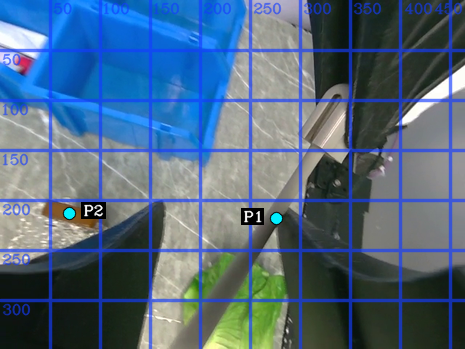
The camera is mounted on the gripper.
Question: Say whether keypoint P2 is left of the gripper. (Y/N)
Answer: Y

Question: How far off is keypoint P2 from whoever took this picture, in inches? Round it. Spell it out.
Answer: thirteen inches

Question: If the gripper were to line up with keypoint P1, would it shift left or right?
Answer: right

